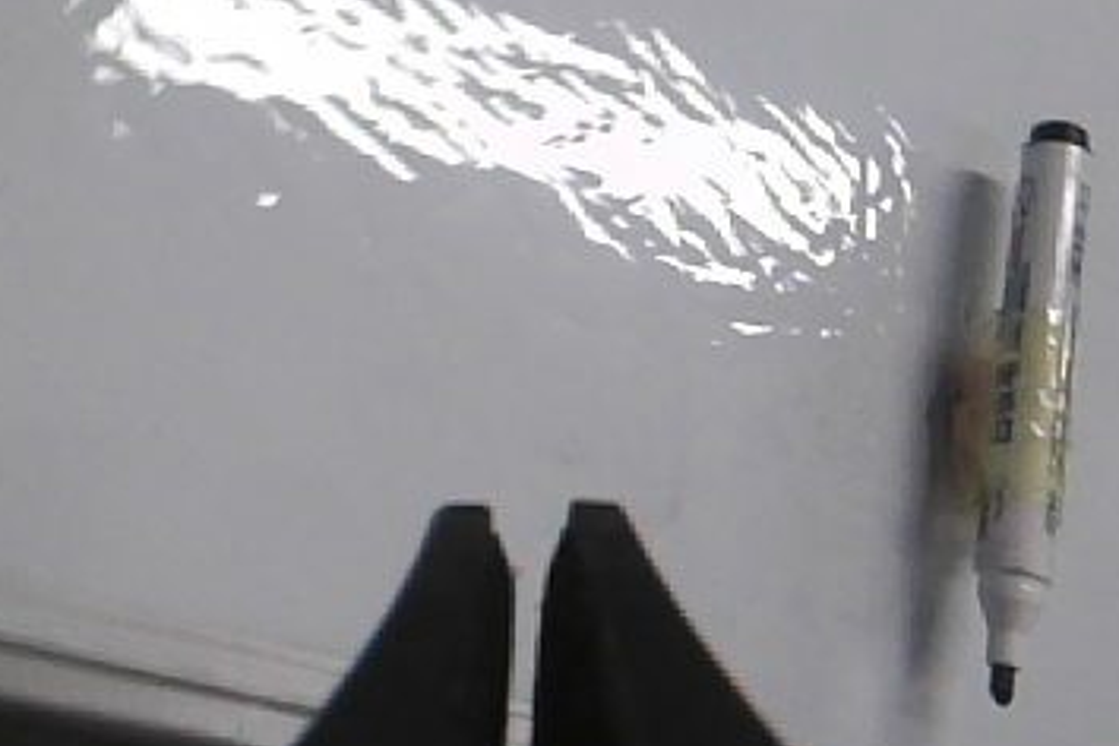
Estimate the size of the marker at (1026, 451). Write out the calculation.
Physical size ~ 12.9 cm
Opposite edges: (1002, 703), (1058, 121)
Apparent size = sqrt((1058 - 1002)**2 + (703 - 121)**2) = 585 px
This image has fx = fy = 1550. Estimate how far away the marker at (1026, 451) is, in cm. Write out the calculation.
Distance = focal length * physical size / apparent size = 1550 * 12.9 / 585 = 34.2 cm
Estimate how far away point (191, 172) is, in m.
0.294
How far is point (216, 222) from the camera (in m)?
0.294
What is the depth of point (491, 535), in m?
0.104
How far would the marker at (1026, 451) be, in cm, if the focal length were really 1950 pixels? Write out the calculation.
Distance = focal length * physical size / apparent size = 1950 * 12.9 / 585 = 43.0 cm
